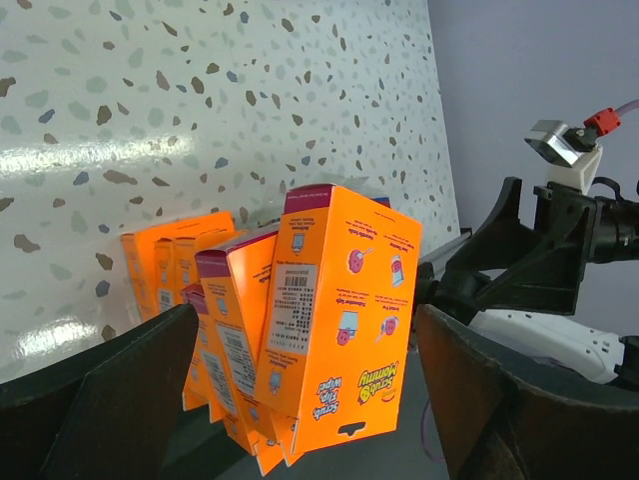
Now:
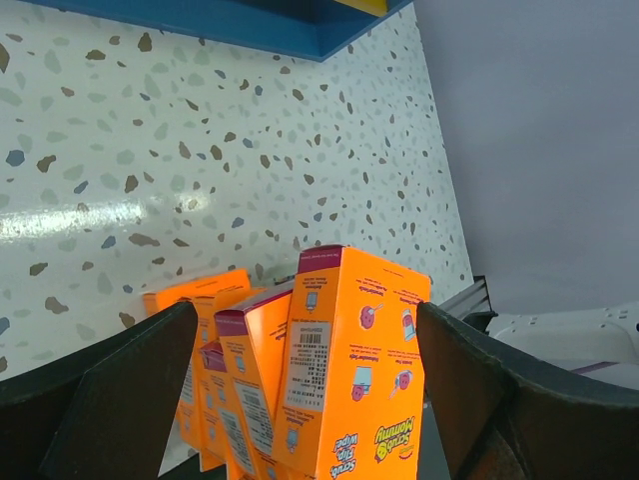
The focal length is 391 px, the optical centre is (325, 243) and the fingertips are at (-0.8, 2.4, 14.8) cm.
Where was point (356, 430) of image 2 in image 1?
[340, 373]
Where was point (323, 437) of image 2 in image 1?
[306, 380]
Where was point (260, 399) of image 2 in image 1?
[242, 342]
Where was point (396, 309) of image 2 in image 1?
[386, 254]
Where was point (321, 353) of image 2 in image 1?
[307, 296]
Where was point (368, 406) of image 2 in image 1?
[353, 350]
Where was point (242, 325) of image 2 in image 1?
[224, 266]
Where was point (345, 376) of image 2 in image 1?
[331, 320]
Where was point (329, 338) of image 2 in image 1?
[316, 281]
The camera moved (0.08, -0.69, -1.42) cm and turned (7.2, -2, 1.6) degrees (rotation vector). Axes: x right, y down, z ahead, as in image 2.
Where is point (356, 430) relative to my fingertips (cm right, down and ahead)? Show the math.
In image 1: (340, 373)
Lens distortion: small
Corrected for the turn = (340, 373) rotated by (-7.2, 2, -1.6) degrees = (359, 430)
Shift in x = 359 - 356 = 3 px, too small to triangulate
Estimated depth: about 23.4 cm
Right of the camera = (x - centre x) * depth / focal length = (356 - 325) * 23.4 / 391 = 1.9 cm
Down from the camera = (y - centre y) * depth / focal length = (430 - 243) * 23.4 / 391 = 11.2 cm
From the fingertips = (right, down, depth) - fingertips = (1.9, 11.2, 23.4) - (-0.8, 2.4, 14.8) = (2.7, 8.8, 8.6) cm
Between the fingers? no
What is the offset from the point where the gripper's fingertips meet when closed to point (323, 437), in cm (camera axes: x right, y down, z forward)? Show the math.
In image 1: (306, 380)
Lens distortion: small
Corrected for the turn = (306, 380) rotated by (-7.2, 2, -1.6) degrees = (324, 438)
Shift in x = 324 - 323 = 1 px, too small to triangulate
Estimated depth: about 21.5 cm
Right of the camera = (x - centre x) * depth / focal length = (323 - 325) * 21.5 / 391 = -0.1 cm
Down from the camera = (y - centre y) * depth / focal length = (437 - 243) * 21.5 / 391 = 10.7 cm
From the fingertips = (right, down, depth) - fingertips = (-0.1, 10.7, 21.5) - (-0.8, 2.4, 14.8) = (0.7, 8.3, 6.7) cm
Between the fingers? no
